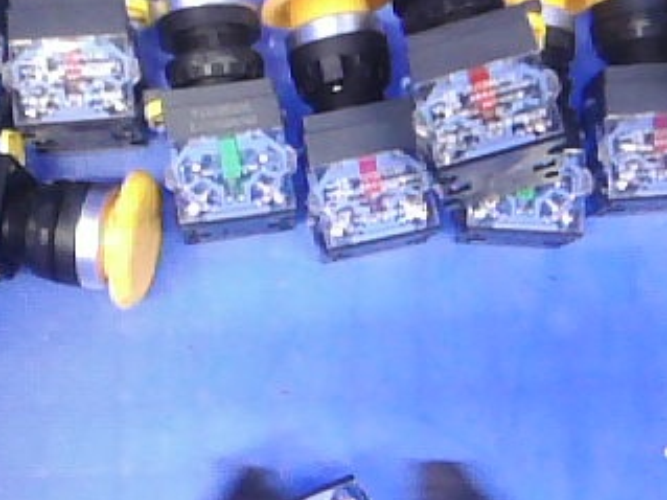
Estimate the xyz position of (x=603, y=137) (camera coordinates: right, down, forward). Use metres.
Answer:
(0.075, -0.031, 0.290)

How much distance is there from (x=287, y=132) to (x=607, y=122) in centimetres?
9.1

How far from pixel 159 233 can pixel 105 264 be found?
0.023 m

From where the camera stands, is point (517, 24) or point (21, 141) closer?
point (517, 24)

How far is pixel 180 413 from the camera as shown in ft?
0.958

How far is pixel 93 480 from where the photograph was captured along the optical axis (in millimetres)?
286

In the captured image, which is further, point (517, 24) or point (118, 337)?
point (118, 337)

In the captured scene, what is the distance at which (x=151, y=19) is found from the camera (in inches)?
11.61

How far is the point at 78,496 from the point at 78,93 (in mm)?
111

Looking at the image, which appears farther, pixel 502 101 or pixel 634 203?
pixel 634 203

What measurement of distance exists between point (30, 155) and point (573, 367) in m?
0.168

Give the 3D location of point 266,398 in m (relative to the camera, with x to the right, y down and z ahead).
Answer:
(-0.019, 0.043, 0.295)

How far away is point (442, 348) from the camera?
0.992 feet

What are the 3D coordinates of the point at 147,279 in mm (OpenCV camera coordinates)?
(-52, 8, 289)

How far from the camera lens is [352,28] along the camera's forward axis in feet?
0.942

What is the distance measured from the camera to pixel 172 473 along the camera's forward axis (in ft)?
0.943

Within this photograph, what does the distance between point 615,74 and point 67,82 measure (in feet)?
0.496

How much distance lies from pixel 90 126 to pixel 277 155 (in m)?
0.051

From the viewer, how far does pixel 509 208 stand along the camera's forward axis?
0.933 ft

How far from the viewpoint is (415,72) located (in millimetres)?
263

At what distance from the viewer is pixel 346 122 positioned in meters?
0.284
